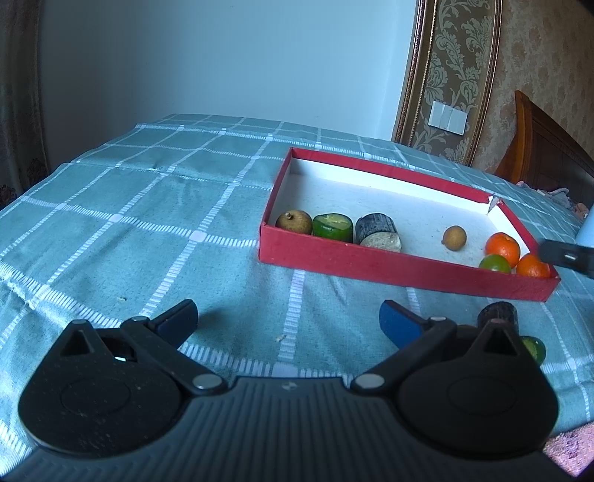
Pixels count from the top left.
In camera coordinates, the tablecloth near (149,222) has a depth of 0.23 metres.
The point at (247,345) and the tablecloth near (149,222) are 0.15 metres apart.
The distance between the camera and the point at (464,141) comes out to 0.83 metres.
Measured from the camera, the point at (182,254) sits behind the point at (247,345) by 0.05 metres.
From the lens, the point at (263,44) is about 0.66 metres away.
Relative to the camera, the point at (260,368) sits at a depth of 0.13 metres.
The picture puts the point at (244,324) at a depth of 0.16 metres.
